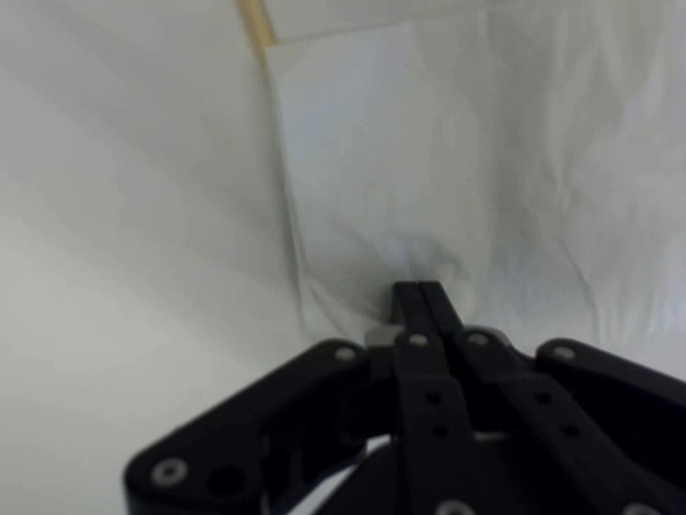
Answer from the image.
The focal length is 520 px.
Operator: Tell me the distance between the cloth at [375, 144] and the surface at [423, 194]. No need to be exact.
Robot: ~2 cm.
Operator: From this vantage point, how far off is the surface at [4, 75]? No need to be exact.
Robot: ~14 cm.
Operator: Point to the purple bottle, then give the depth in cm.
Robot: Not found.
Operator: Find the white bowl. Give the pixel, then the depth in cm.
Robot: Not in frame.
